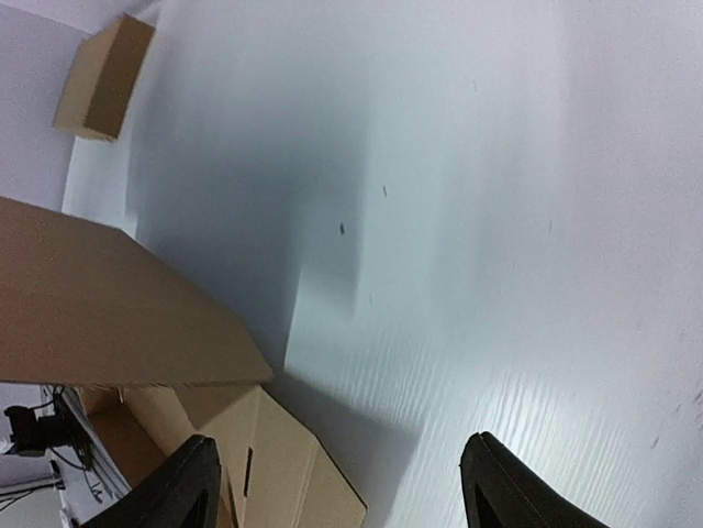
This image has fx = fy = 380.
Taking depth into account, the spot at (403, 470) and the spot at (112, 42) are 62 cm apart.
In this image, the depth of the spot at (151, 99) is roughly 43 cm.
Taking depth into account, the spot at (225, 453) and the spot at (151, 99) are 44 cm apart.
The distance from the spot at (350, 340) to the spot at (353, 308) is 2 cm.
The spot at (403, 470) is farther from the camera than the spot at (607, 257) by 6 cm.
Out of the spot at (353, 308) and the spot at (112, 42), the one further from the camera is the spot at (112, 42).
